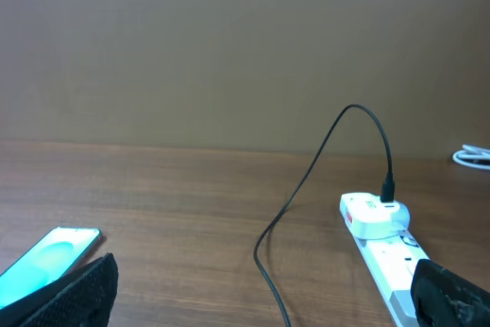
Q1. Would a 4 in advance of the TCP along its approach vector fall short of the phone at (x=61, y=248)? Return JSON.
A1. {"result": true}

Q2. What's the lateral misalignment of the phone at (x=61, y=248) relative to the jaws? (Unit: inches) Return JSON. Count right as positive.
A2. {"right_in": -9.7}

